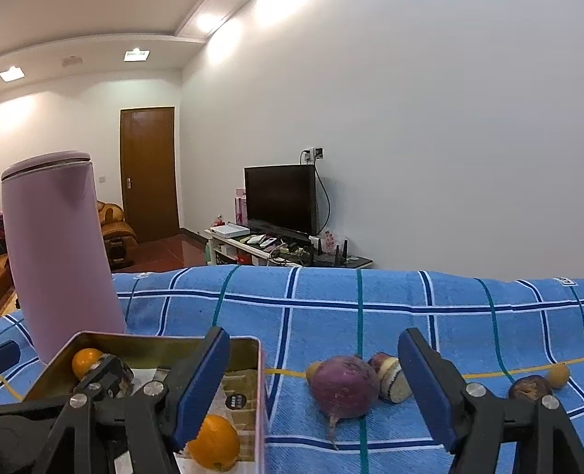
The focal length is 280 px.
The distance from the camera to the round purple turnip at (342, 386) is 17.6 cm.
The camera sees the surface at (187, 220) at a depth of 409.7 cm.
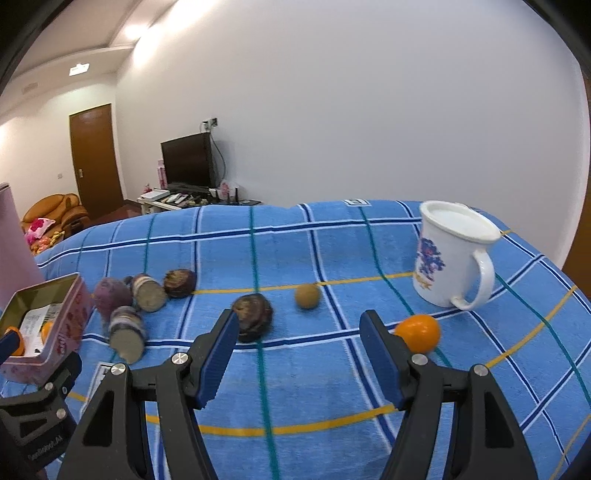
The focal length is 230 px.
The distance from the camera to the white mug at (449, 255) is 18.9 cm.
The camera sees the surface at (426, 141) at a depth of 87.4 cm.
